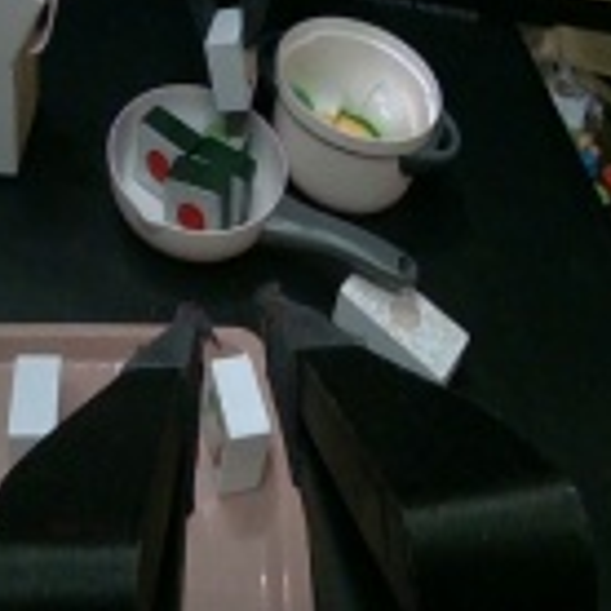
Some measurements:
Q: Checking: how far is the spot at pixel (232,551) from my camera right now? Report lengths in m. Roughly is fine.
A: about 0.37m
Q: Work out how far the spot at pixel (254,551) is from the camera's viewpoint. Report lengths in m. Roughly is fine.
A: about 0.37m
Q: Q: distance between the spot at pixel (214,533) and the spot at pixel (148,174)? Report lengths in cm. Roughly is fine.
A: about 21cm
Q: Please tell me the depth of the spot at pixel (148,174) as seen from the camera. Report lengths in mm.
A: about 493mm
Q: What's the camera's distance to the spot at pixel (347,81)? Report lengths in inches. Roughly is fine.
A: about 23in
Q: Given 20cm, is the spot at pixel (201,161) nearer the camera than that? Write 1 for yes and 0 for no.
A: 0
